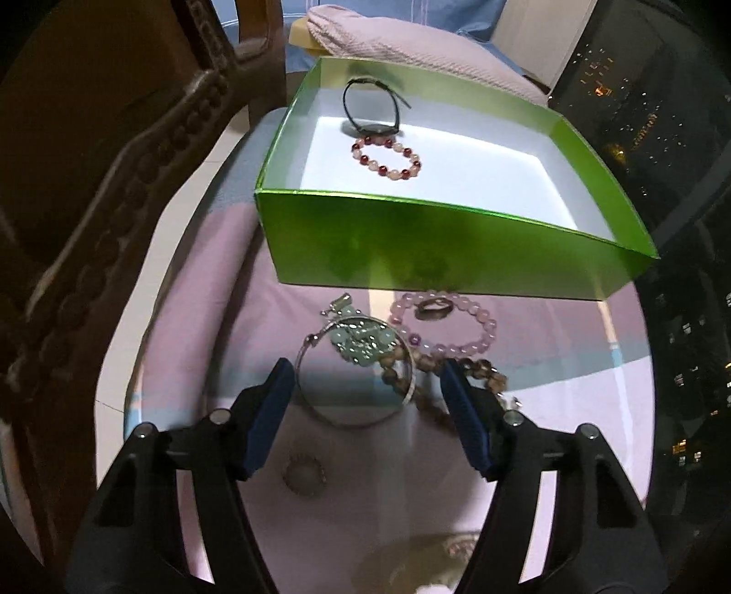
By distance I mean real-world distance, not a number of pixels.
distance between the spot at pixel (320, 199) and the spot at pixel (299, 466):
4.7 inches
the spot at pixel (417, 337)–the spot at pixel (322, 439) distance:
3.0 inches
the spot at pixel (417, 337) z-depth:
6.0 inches
